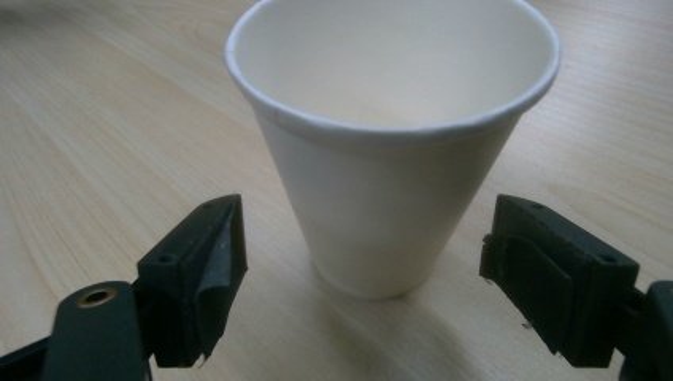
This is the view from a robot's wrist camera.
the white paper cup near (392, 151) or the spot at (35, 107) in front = white paper cup near (392, 151)
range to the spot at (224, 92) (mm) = 229
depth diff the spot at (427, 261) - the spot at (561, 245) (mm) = 43
